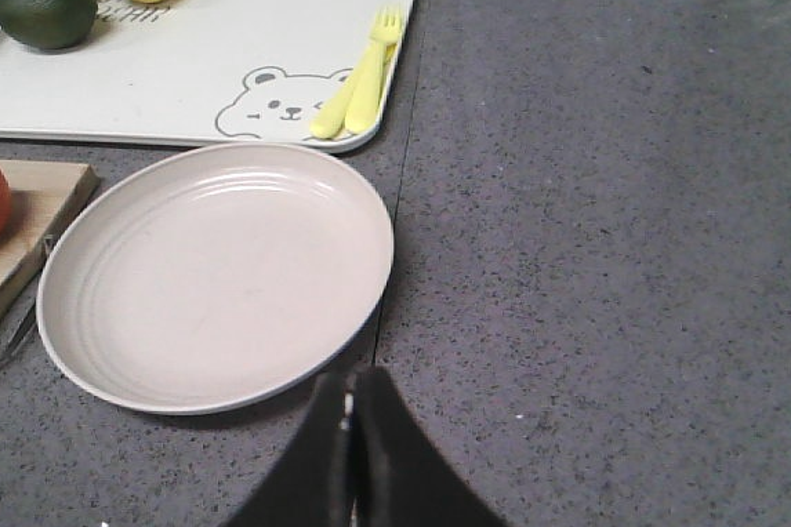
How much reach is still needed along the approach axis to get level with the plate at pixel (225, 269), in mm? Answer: approx. 268 millimetres
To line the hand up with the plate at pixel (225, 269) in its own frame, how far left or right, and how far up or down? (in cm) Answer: left by 7.4 centimetres and down by 8.6 centimetres
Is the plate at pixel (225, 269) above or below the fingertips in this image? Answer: above
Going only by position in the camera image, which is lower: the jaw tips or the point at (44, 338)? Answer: the jaw tips
